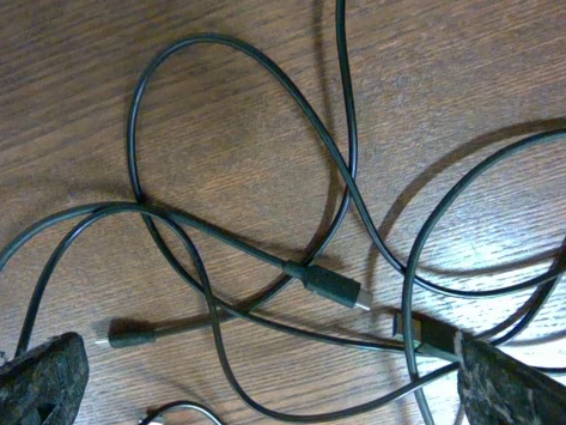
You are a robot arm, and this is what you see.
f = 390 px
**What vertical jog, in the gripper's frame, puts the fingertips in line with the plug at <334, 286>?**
0.03 meters down

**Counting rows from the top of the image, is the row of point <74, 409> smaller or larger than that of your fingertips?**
larger

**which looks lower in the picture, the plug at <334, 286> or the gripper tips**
the gripper tips

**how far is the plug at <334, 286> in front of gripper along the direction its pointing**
approximately 0.07 meters

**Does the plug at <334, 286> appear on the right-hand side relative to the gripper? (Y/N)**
Y

